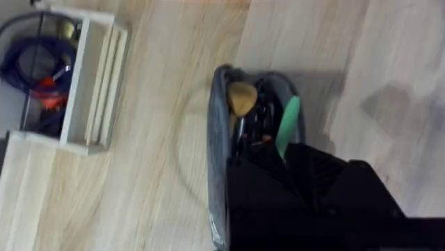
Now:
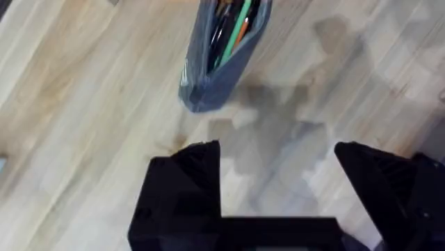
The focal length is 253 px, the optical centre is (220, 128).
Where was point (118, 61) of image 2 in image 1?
[130, 215]
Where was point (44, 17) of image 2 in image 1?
[37, 184]
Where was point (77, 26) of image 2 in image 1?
[74, 186]
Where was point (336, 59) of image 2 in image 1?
[409, 142]
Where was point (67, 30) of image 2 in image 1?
[65, 192]
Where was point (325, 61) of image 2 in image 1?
[393, 147]
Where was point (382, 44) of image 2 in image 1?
out of view
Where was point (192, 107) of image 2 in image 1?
out of view
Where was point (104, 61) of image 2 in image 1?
[114, 219]
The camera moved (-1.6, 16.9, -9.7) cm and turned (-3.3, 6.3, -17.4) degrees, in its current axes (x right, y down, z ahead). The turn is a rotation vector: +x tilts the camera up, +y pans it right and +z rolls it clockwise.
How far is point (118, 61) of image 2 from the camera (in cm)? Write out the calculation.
In image 1: (130, 215)
Lens distortion: small
Without the rotation = (130, 215) rotated by (3.3, -6.3, 17.4) degrees = (78, 167)
Parallax in y = 167 - 61 = 106 px
Pixels from centre = 167 - 128 = 39 px
Depth = (focal length × move down - pixels from centre × move ahead) / parallax = (253 × 16.9 - 39 × (-9.7)) / 106 = (4275.7 - (-378.3)) / 106 = 4654 / 106 = 43.9 cm
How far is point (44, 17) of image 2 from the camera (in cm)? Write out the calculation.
In image 1: (37, 184)
Lens distortion: small
Without the rotation = (37, 184) rotated by (3.3, -6.3, 17.4) degrees = (-15, 107)
Parallax in y = 107 - 17 = 90 px
Pixels from centre = 107 - 128 = -21 px
Depth = (focal length × move down - pixels from centre × move ahead) / parallax = (253 × 16.9 - (-21) × (-9.7)) / 90 = (4275.7 - 203.7) / 90 = 4072 / 90 = 45.2 cm
